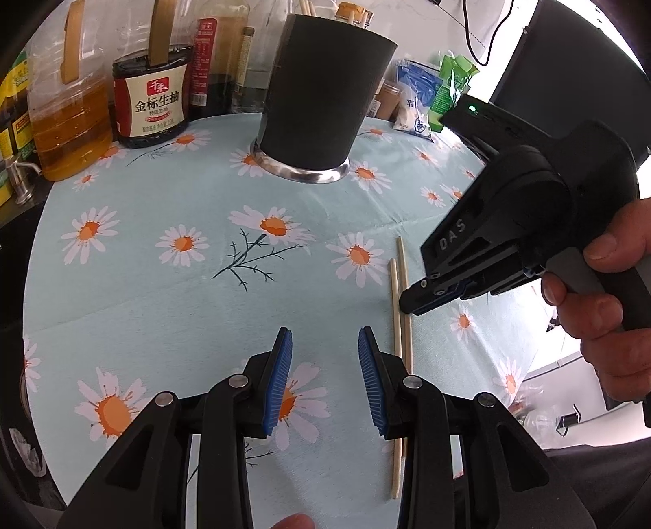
Compute the depth of pixel (123, 376) in camera coordinates. In inches, please. Roughly is fine. Just the number. Answer: 4
For pixel (338, 248) and pixel (342, 419), how much farther from the camera is the first? In inches, please. Roughly is fine. Just the number. Answer: 3
Pixel (347, 375) and pixel (501, 139): which one is nearer to the camera? Answer: pixel (501, 139)
Could you check which is nearer to the camera, pixel (190, 146) or pixel (449, 384)? Answer: pixel (449, 384)
